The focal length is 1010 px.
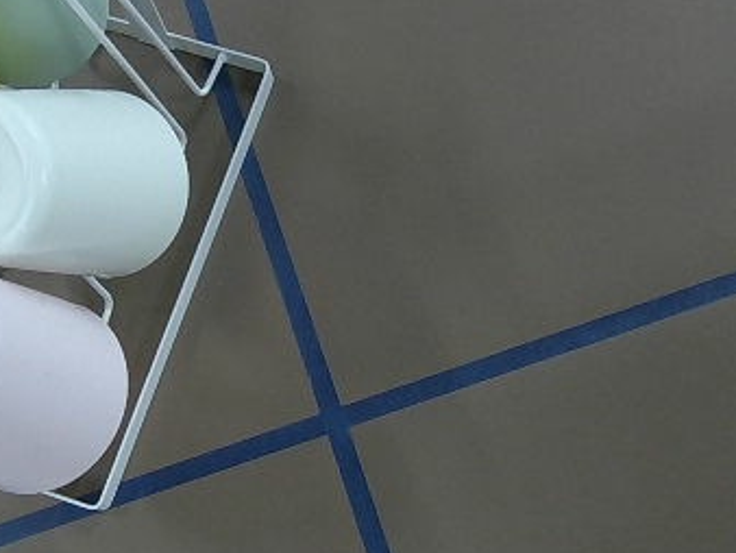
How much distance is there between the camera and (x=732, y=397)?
0.448 meters

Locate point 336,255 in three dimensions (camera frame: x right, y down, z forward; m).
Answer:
(-0.015, -0.010, 0.475)

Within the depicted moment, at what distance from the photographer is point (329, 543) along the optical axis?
44.0cm

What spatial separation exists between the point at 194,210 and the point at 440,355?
137 mm

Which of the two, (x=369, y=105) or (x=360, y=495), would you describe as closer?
(x=360, y=495)

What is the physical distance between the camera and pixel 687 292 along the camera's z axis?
461mm

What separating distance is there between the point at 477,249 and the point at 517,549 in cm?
13.5

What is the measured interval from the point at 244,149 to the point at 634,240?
0.187 metres

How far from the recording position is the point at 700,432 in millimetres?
445

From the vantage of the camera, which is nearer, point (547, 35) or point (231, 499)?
point (231, 499)

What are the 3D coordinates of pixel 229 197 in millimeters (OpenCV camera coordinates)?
(-67, -38, 485)

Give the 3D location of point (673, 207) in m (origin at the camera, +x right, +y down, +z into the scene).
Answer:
(0.139, -0.031, 0.472)

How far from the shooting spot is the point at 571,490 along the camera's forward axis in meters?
0.441

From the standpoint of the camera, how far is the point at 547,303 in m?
0.463

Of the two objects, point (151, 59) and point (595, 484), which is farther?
point (151, 59)

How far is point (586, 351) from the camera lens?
457mm

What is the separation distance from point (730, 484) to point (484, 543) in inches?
4.19

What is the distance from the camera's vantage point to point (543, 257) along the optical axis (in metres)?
0.469

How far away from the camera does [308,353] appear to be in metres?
0.463

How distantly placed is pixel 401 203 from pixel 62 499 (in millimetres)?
206
